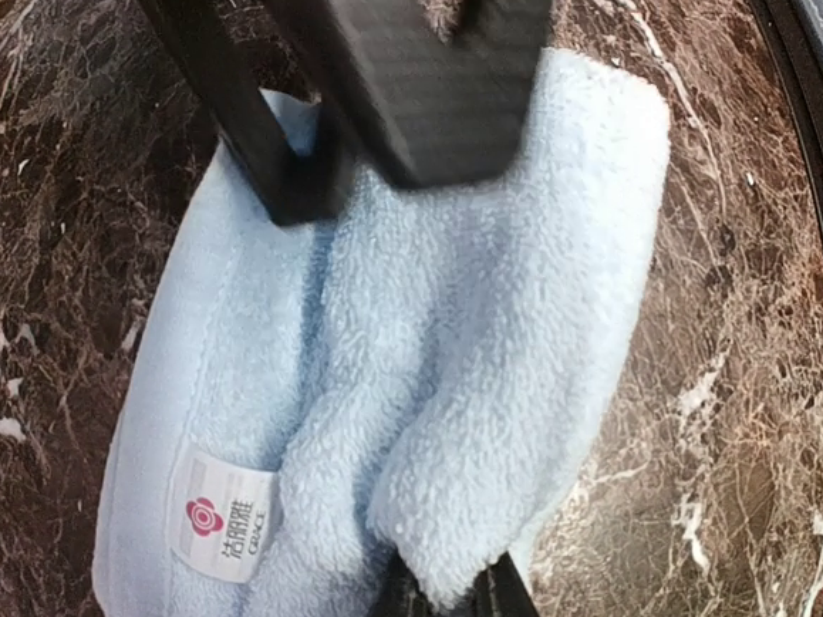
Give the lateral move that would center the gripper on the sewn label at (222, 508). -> left by 50 mm
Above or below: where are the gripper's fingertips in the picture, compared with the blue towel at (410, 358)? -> below
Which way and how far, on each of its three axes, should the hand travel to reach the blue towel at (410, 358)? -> left by 8 mm, up by 40 mm and forward by 15 mm
